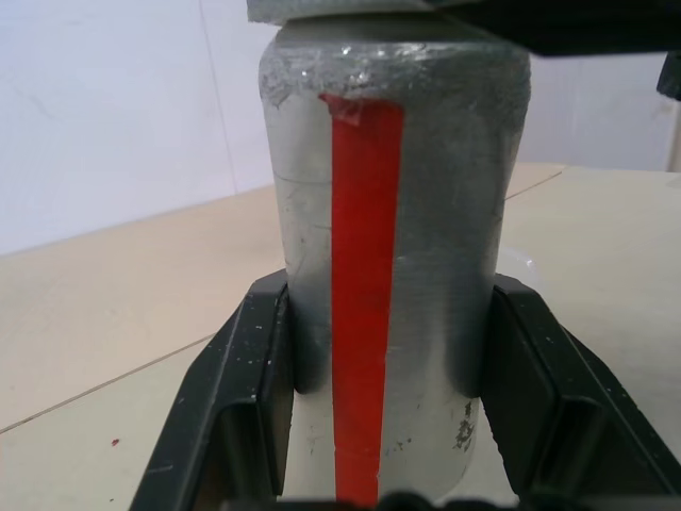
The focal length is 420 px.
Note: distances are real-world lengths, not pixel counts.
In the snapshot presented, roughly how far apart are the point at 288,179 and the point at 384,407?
45 millimetres

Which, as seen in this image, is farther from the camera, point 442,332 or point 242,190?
point 242,190

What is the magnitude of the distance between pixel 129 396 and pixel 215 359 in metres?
0.195

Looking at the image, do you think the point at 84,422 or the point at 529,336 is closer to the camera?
the point at 529,336

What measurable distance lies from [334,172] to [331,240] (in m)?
0.010

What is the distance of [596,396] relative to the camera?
61 millimetres

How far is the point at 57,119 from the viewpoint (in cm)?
50.5

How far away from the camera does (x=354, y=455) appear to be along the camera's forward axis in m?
0.083

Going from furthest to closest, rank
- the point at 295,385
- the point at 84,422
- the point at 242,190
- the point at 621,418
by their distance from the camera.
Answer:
the point at 242,190, the point at 84,422, the point at 295,385, the point at 621,418

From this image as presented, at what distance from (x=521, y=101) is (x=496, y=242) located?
2.3 cm

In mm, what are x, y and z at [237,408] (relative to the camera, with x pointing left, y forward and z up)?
(15, 59, -21)

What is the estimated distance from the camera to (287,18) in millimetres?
62

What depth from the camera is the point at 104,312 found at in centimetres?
31.8

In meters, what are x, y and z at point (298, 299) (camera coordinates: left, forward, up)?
(0.008, 0.076, -0.008)

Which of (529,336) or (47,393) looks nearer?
(529,336)

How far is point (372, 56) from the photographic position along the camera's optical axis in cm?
5.6

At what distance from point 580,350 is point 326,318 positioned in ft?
0.137

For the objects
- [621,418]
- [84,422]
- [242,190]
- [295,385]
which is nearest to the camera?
[621,418]

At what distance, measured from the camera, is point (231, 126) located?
0.643 m

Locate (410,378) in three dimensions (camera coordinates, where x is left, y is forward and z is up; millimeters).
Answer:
(-12, 75, -22)

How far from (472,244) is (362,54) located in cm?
3.3

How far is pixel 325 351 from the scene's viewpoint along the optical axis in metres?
0.075

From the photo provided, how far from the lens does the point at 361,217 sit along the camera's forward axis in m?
0.062
